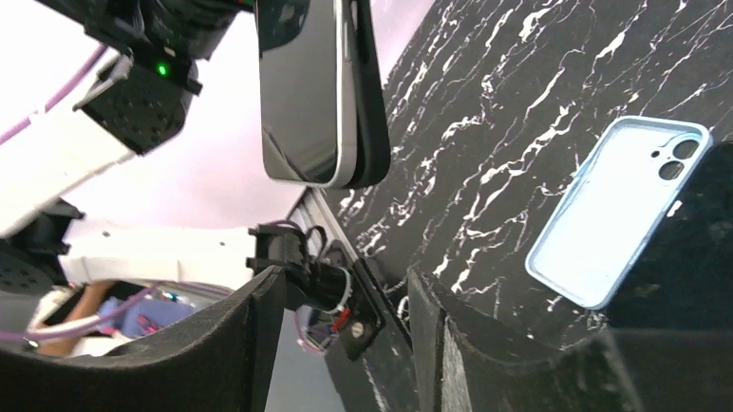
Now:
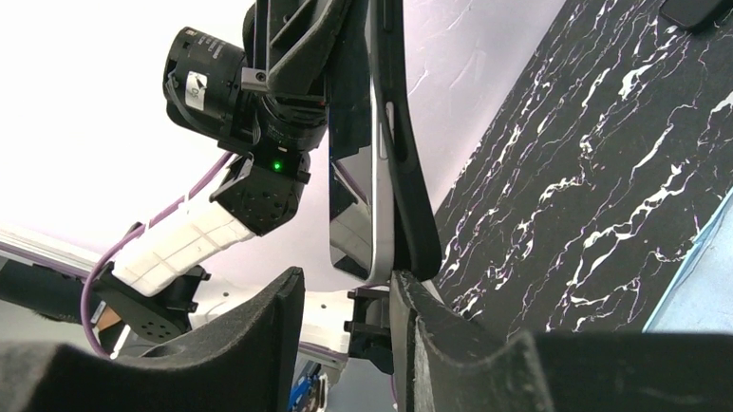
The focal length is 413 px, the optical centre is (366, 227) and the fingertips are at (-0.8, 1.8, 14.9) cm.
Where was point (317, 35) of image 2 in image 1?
out of view
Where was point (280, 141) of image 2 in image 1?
[168, 41]
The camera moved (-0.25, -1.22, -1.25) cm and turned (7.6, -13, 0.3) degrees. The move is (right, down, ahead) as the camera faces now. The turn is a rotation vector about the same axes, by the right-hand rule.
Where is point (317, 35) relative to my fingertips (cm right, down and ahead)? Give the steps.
In image 1: out of view, so can't triangulate
Estimated depth ≈ 17.4 cm
Right of the camera = (x - centre x) * depth / focal length = (317 - 366) * 17.4 / 413 = -2.1 cm
Down from the camera = (y - centre y) * depth / focal length = (35 - 227) * 17.4 / 413 = -8.1 cm
From the fingertips = (right, down, depth) - fingertips = (-2.1, -8.1, 17.4) - (-0.8, 1.8, 14.9) = (-1.3, -9.9, 2.5) cm
Would the fingertips close on that exact spot? no
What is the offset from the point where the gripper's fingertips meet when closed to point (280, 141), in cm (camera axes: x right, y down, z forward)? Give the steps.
In image 1: (168, 41)
Lens distortion: too large to triangulate
Estimated depth ≈ 32.2 cm
Right of the camera = (x - centre x) * depth / focal length = (280 - 366) * 32.2 / 413 = -6.7 cm
Down from the camera = (y - centre y) * depth / focal length = (141 - 227) * 32.2 / 413 = -6.7 cm
From the fingertips = (right, down, depth) - fingertips = (-6.7, -6.7, 32.2) - (-0.8, 1.8, 14.9) = (-5.9, -8.5, 17.3) cm
Would the fingertips close on that exact spot? no
